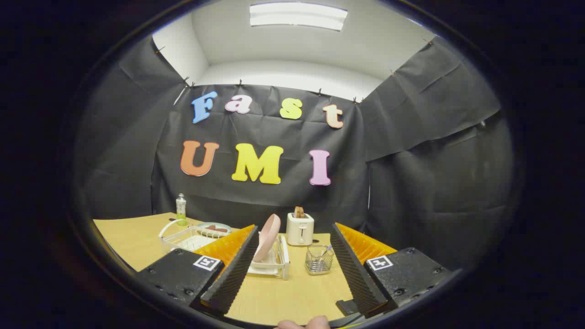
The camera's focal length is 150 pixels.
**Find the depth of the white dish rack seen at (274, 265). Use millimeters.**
302 millimeters or so.

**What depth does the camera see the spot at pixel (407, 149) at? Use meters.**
Looks like 0.724 meters.

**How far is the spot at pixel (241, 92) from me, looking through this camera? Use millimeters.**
Roughly 1090 millimeters from the viewpoint.

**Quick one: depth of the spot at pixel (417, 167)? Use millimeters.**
Roughly 639 millimeters from the viewpoint.

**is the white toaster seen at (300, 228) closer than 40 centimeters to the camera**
No

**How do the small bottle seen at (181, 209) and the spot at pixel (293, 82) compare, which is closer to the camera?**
The small bottle seen at (181, 209) is closest.

